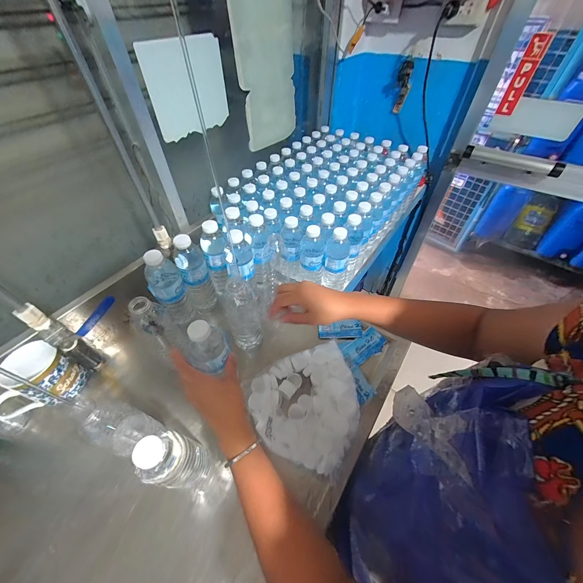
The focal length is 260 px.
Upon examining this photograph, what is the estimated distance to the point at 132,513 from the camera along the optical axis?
42.1 centimetres

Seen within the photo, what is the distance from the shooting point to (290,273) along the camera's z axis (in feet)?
2.32

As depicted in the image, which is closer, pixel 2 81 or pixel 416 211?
pixel 2 81

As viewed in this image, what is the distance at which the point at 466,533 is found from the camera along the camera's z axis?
184 mm

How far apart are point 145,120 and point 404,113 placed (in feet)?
3.87

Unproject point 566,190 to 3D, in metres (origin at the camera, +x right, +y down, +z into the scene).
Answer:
(0.957, -0.350, 0.903)

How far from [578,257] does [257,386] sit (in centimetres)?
252.6

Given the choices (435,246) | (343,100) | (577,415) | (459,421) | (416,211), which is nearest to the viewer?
(577,415)

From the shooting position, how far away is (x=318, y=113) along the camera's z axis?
3.802ft

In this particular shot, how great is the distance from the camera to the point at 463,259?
221.3cm

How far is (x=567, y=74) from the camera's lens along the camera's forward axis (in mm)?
1387

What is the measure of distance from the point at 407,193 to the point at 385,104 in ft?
2.08

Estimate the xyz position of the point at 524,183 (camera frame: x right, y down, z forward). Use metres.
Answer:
(0.858, -0.397, 0.957)

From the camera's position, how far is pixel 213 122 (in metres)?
0.67

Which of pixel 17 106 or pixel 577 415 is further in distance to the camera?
pixel 17 106

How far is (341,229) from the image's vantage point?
0.58 m

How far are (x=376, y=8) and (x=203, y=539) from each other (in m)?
1.68

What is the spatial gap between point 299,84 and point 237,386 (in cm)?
121.6

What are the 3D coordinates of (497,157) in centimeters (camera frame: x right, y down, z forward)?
(75.4, -49.0, 95.2)

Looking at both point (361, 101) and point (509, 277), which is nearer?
point (361, 101)

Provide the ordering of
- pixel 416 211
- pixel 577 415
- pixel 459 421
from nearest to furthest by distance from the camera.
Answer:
1. pixel 577 415
2. pixel 459 421
3. pixel 416 211

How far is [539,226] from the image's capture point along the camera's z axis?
6.679 feet

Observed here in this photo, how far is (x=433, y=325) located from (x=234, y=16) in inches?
31.74
